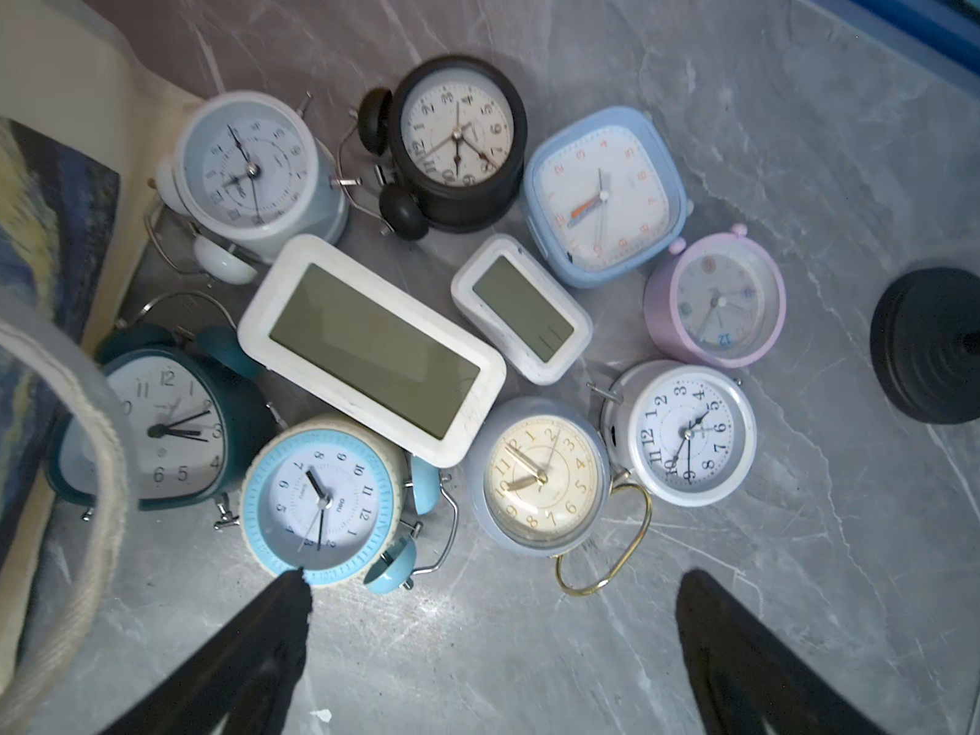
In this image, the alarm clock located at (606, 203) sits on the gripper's right.
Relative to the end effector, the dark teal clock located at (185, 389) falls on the left.
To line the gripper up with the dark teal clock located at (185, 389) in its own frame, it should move 16.7 centimetres to the left and 2.4 centimetres down.
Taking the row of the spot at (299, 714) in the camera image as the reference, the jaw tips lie above it.
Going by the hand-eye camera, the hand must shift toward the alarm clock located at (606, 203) up.
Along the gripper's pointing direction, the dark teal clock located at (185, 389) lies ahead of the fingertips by 12.7 centimetres.
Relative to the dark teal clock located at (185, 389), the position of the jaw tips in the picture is lower.
